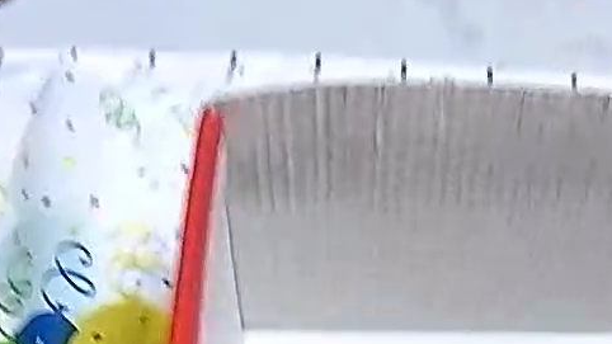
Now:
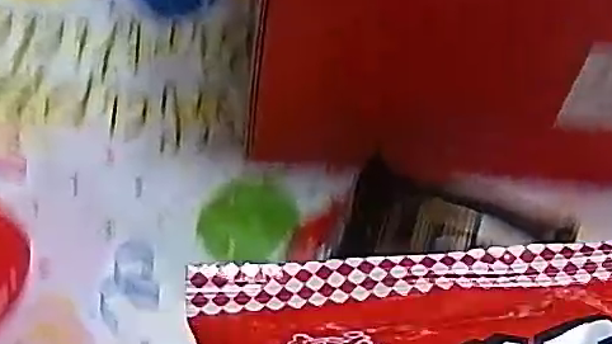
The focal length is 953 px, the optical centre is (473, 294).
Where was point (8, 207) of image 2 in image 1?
out of view
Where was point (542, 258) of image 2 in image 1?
out of view
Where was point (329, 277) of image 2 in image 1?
out of view
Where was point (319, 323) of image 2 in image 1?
out of view
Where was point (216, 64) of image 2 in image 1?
out of view
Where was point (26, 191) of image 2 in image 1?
out of view
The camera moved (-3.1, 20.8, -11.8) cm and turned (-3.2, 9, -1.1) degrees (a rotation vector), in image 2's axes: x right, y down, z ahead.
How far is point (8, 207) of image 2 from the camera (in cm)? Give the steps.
Match in image 1: out of view, so can't triangulate
Estimated depth ≈ 29.1 cm
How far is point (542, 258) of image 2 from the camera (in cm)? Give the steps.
Match in image 1: out of view, so can't triangulate
Estimated depth ≈ 17.2 cm
